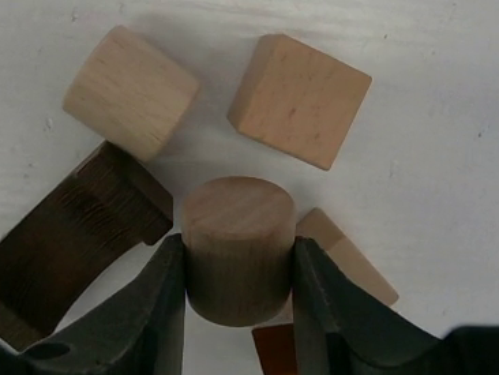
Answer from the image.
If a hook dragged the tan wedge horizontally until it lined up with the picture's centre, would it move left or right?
left

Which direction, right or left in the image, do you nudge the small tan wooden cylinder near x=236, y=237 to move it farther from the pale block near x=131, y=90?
right

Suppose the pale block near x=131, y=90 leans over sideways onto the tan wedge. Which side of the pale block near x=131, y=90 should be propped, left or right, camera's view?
right

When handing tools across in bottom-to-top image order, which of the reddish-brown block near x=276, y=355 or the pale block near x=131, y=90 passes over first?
the reddish-brown block

